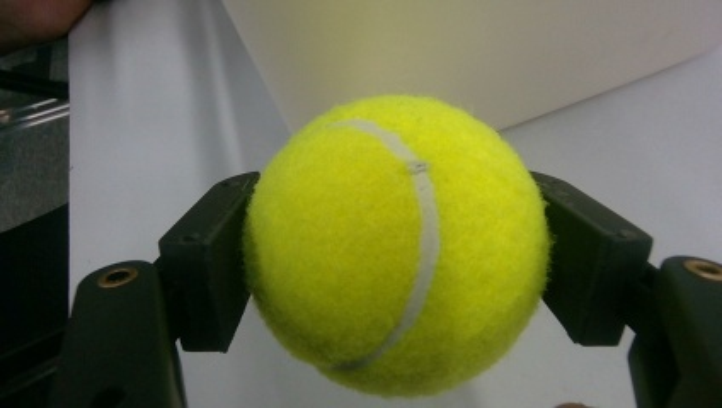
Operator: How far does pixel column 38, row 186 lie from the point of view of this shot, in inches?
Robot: About 40.1in.
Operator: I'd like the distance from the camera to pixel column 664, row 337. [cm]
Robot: Roughly 6.4cm.
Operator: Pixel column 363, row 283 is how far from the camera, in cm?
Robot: 6.7cm.
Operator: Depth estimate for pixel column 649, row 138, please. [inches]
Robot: 7.4in from the camera.
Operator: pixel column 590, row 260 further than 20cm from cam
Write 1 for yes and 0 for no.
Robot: 0
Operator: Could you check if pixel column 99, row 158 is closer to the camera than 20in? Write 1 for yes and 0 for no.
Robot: 1
